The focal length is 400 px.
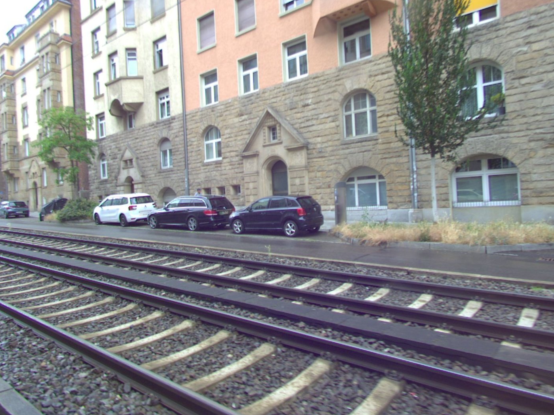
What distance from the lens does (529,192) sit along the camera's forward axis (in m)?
13.3

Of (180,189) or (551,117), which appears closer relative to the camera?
(551,117)

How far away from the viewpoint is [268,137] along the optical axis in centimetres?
2002

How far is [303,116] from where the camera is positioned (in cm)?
1861

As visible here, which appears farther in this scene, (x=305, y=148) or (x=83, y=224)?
(x=83, y=224)

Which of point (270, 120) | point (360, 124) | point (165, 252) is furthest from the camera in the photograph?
point (360, 124)

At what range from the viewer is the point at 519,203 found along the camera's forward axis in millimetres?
13947

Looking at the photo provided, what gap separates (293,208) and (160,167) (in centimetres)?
1525

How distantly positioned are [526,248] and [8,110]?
160 ft

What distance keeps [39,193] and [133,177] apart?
1739 cm

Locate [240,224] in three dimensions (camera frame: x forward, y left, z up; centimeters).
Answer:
(1524, 141, -62)

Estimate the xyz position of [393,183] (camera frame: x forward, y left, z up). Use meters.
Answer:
(16.13, -4.65, 0.95)

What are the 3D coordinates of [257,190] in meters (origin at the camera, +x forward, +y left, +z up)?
(20.36, 1.04, 0.85)

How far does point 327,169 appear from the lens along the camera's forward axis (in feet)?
58.9

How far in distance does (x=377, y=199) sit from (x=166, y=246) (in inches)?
374

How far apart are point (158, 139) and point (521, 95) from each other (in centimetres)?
2025

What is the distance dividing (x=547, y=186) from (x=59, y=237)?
17.8 meters

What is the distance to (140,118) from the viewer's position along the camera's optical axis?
27.1 meters

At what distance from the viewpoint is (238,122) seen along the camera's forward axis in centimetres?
2128

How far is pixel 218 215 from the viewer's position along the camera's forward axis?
16.6 meters

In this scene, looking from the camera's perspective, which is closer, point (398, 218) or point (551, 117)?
point (551, 117)

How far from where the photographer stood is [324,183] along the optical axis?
18084 mm

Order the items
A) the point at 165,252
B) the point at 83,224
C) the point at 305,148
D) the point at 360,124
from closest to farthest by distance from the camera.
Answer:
the point at 165,252
the point at 305,148
the point at 360,124
the point at 83,224
